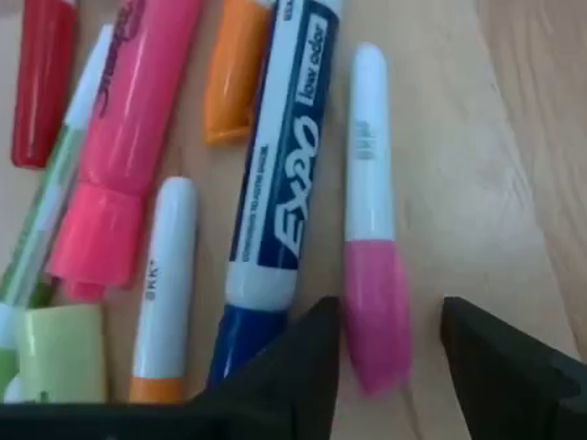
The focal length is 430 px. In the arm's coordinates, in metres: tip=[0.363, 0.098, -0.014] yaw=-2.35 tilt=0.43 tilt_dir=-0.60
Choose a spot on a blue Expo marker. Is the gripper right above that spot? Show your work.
Blue Expo marker: at (274, 170)
Where the gripper would land: (392, 310)
Gap right in the picture ≈ -0.027 m
Gap up in the picture ≈ 0.033 m
Picture right, in the arm's axes = (cos(yaw), sin(yaw)) = (cos(-2.35), sin(-2.35)) = (-0.703, -0.711)
Picture up, in the arm's axes = (-sin(yaw), cos(yaw)) = (0.711, -0.703)
Move = gap right · picture right + gap up · picture up = -0.027 · (-0.703, -0.711) + 0.033 · (0.711, -0.703) = (0.042, -0.004) m
Goal = tip + move = (0.363, 0.098) + (0.042, -0.004) = (0.405, 0.094) m
Distance to move = √(0.042² + (-0.004)²) = 0.042 m
Lined up (within 0.02 m)? 0.042 ≥ 0.02, so no
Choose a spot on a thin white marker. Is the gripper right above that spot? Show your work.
Thin white marker: at (370, 224)
Where the gripper would land: (392, 310)
Gap right in the picture ≈ -0.006 m
Gap up in the picture ≈ 0.021 m
Picture right, in the arm's axes = (cos(yaw), sin(yaw)) = (cos(-2.35), sin(-2.35)) = (-0.703, -0.711)
Picture up, in the arm's axes = (-sin(yaw), cos(yaw)) = (0.711, -0.703)
Move = gap right · picture right + gap up · picture up = -0.006 · (-0.703, -0.711) + 0.021 · (0.711, -0.703) = (0.019, -0.010) m
Goal = tip + move = (0.363, 0.098) + (0.019, -0.010) = (0.382, 0.088) m
Distance to move = √(0.019² + (-0.010)²) = 0.021 m
Lined up (within 0.02 m)? 0.021 ≥ 0.02, so no
